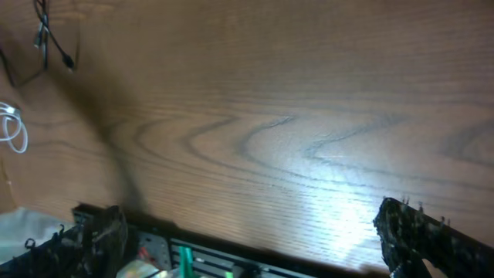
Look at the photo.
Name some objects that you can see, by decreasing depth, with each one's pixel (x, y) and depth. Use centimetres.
- black cable: [40, 15]; 48.9 cm
- green plastic object: [186, 263]; 42.3 cm

